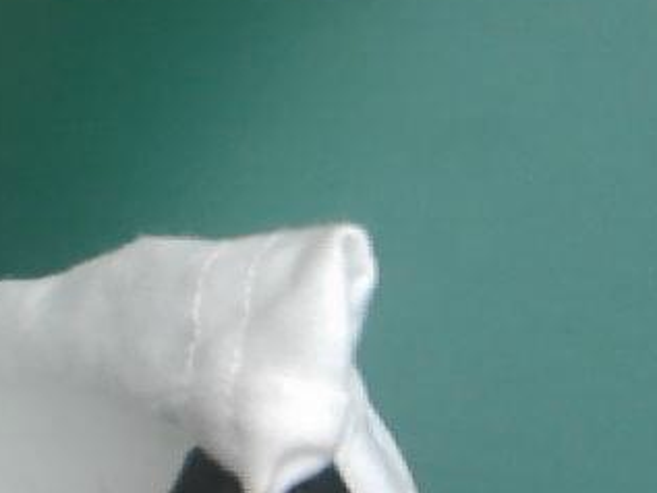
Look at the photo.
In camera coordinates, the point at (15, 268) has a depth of 25.6 centimeters.
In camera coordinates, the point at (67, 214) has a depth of 26.1 centimeters.
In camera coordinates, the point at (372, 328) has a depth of 25.4 centimeters.
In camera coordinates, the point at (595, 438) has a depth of 24.9 centimeters.
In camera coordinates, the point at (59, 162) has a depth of 26.6 centimeters.
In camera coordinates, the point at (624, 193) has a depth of 27.1 centimeters.
